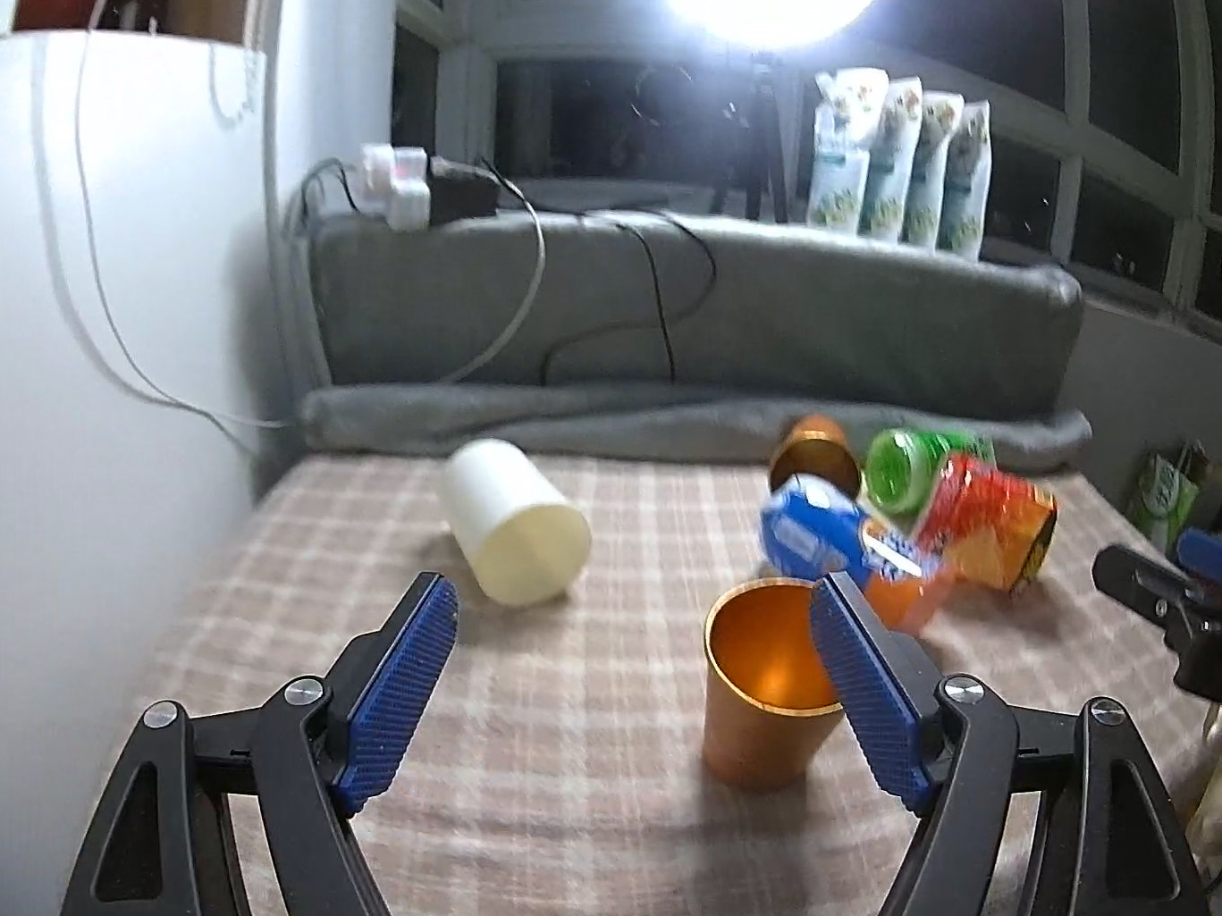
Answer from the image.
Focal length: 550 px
**Question:** wondering how long the cream cup is
(A) 55 millimeters
(B) 115 millimeters
**Answer:** B

**Question:** Determine whether the checked cloth or the cream cup is closer to the camera.
(A) the cream cup
(B) the checked cloth
**Answer:** B

